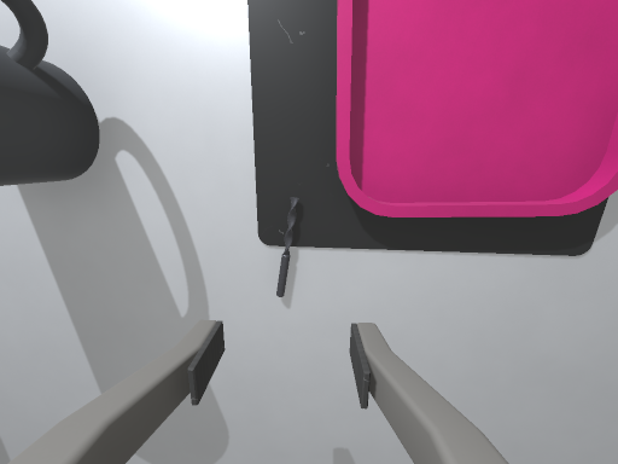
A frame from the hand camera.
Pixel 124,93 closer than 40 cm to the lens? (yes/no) yes
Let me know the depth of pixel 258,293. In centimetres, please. 19.2 cm from the camera.
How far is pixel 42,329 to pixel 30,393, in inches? Looks like 3.1 in.
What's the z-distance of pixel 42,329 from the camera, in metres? Pixel 42,329 sits about 0.215 m away.
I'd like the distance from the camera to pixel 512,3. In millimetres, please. About 131 mm from the camera.
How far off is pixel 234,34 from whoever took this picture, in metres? Depth: 0.146 m.
